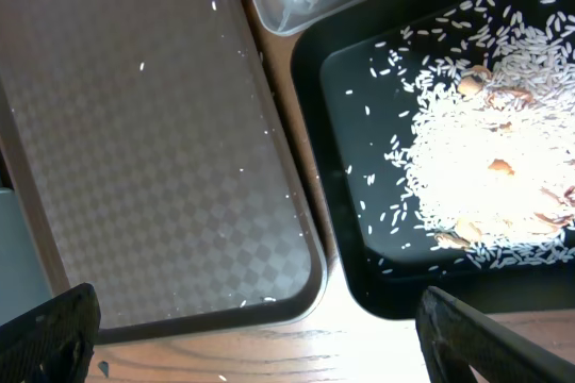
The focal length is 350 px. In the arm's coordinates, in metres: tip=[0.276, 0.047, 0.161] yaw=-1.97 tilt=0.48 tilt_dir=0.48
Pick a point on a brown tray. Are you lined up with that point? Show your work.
Brown tray: pixel (125, 92)
Where the gripper would land: (337, 215)
Error right in the picture ~ -0.192 m
Error up in the picture ~ 0.094 m
Picture right, in the arm's axes = (cos(yaw), sin(yaw)) = (cos(-1.97), sin(-1.97)) = (-0.389, -0.921)
Picture up, in the arm's axes = (-sin(yaw), cos(yaw)) = (0.921, -0.389)
Move = error right * picture right + error up * picture up = -0.192 * (-0.389, -0.921) + 0.094 * (0.921, -0.389) = (0.161, 0.140) m
Target = tip + move = (0.276, 0.047) + (0.161, 0.140) = (0.437, 0.187) m
Distance to move = sqrt(0.161**2 + 0.140**2) = 0.213 m
Lined up (within 0.02 m)? 0.213 >= 0.02, so no
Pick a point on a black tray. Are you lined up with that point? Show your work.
Black tray: pixel (335, 46)
Where the gripper would land: (337, 215)
Error right in the picture ~ -0.006 m
Error up in the picture ~ 0.112 m
Picture right, in the arm's axes = (cos(yaw), sin(yaw)) = (cos(-1.97), sin(-1.97)) = (-0.389, -0.921)
Picture up, in the arm's axes = (-sin(yaw), cos(yaw)) = (0.921, -0.389)
Move = error right * picture right + error up * picture up = -0.006 * (-0.389, -0.921) + 0.112 * (0.921, -0.389) = (0.105, -0.038) m
Target = tip + move = (0.276, 0.047) + (0.105, -0.038) = (0.381, 0.009) m
Distance to move = sqrt(0.105**2 + (-0.038)**2) = 0.112 m
Lined up (within 0.02 m)? 0.112 >= 0.02, so no
